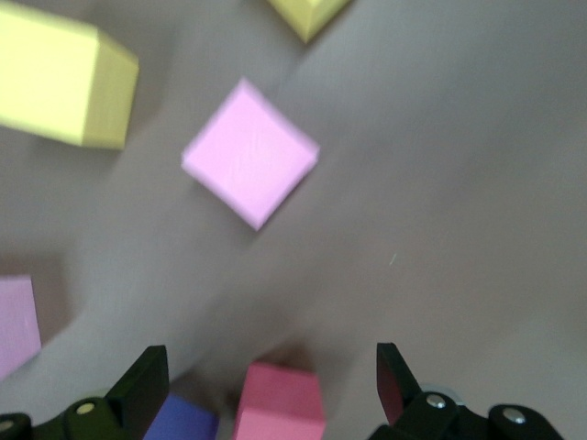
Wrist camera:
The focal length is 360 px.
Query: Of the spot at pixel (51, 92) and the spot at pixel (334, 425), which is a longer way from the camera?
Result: The spot at pixel (334, 425), by depth.
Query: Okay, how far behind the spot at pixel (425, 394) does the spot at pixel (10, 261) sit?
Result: 172 mm more distance.
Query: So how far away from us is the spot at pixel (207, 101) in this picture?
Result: 267 mm or so.
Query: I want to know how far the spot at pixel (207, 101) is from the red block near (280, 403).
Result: About 233 mm apart.
